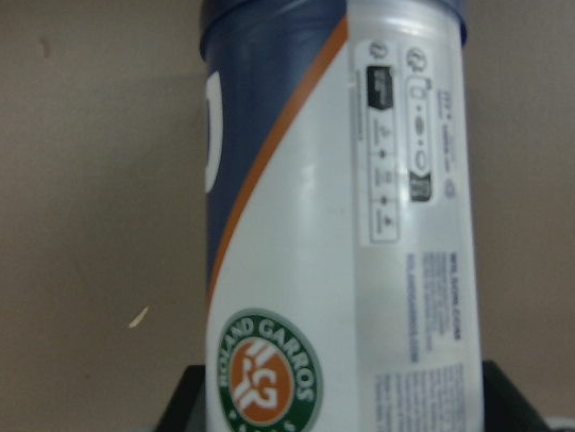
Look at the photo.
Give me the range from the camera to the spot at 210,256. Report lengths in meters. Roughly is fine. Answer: 0.13
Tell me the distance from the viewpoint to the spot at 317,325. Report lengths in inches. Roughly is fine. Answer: 4
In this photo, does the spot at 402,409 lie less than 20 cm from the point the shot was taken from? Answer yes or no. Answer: Yes.
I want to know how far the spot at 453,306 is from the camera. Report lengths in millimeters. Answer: 121
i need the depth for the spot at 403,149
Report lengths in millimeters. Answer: 113
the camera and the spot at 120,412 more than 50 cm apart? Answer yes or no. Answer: No.
